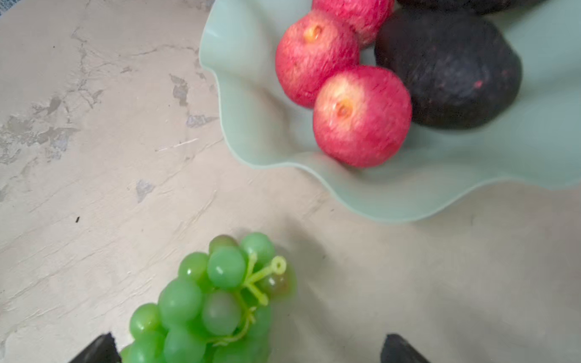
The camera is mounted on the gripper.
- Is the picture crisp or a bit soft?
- A bit soft and blurry
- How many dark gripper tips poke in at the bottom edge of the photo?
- Two dark gripper tips are visible at the bottom edge.
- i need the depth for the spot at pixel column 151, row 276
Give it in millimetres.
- around 187 millimeters
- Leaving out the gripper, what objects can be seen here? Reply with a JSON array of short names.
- ["pale green wavy bowl", "round red fruits", "dark avocado-like fruits", "bunch of green grapes"]
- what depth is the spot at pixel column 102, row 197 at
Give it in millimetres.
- around 215 millimeters
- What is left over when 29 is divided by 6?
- A remainder of 5
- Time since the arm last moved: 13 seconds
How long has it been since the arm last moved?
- It has been 13 seconds since the arm last moved.
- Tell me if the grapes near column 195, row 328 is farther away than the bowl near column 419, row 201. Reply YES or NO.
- NO
